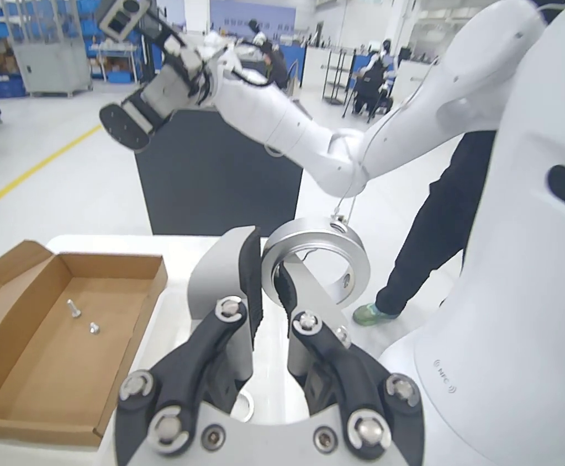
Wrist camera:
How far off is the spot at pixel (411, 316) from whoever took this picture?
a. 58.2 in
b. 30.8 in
a
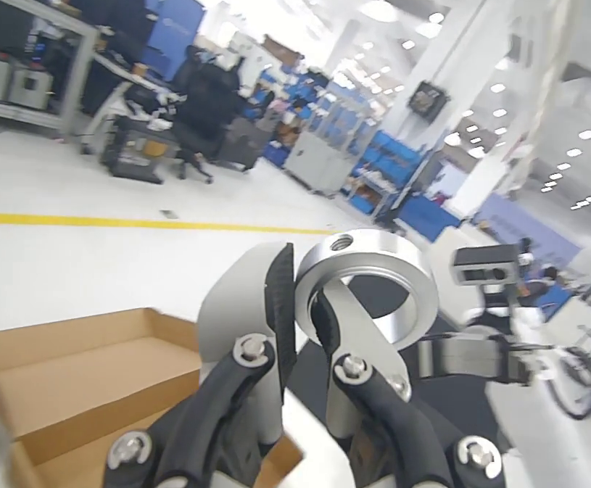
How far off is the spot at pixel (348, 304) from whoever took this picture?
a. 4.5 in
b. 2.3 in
a
